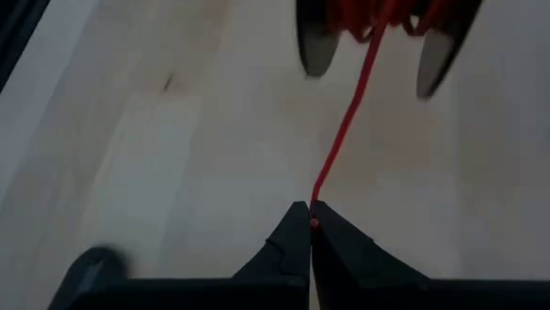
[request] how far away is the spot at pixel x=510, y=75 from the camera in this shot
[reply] Close to 154 mm.
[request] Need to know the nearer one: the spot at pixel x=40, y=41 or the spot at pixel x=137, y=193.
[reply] The spot at pixel x=137, y=193, I think.
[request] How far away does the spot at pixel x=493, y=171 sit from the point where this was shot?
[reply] It's about 137 mm away.
